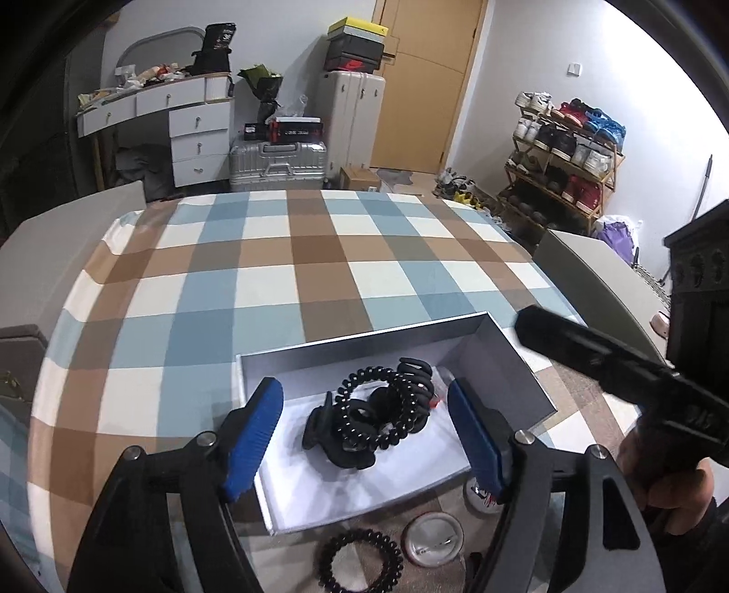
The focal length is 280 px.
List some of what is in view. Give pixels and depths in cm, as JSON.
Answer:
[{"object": "box", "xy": [304, 494], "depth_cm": 14.7}, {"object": "checked worktop", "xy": [273, 283], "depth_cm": 28.1}]

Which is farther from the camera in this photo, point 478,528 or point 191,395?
point 191,395

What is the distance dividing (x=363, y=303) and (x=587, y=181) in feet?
4.81

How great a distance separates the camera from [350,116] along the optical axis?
1.25 metres

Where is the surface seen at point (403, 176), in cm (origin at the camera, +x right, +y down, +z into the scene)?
(30.1, -106.2, 201.8)

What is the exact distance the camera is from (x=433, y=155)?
212.2cm

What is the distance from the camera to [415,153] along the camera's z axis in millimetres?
2074

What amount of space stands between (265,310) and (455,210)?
0.44 metres

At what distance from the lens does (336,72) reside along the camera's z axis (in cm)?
108.5

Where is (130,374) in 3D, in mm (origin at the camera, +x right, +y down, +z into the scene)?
(-200, 53, 172)

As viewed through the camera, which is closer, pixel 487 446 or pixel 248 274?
pixel 487 446

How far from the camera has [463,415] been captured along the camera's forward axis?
0.301 ft

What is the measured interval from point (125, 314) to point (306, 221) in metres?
0.28

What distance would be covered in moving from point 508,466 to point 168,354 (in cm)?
24.9

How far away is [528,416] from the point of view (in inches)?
6.59

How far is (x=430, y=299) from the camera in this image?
0.30 m

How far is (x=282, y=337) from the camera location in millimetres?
235
